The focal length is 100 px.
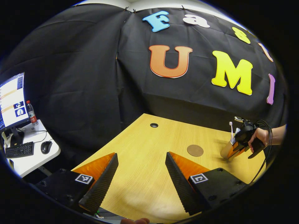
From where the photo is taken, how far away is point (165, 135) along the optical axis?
0.498 metres

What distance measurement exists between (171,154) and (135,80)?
0.701 meters

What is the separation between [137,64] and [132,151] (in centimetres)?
69.0

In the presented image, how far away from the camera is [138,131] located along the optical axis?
500 millimetres

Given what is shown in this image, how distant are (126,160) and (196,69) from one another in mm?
679

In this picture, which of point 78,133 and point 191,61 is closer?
point 191,61

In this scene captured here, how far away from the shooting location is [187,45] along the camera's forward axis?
0.500 meters

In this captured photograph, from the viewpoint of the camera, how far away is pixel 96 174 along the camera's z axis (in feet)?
0.244

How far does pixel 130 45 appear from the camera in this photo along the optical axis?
25.67 inches

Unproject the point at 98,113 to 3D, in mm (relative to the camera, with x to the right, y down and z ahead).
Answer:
(-445, 16, 771)

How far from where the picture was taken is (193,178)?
0.222 feet

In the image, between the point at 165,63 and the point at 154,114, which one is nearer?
the point at 165,63

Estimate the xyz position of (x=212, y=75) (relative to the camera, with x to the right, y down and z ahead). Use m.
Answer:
(0.414, -0.266, 0.503)

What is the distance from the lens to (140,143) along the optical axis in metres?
0.417

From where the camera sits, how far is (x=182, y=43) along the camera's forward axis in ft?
1.669

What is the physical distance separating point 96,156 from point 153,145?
25.2 centimetres
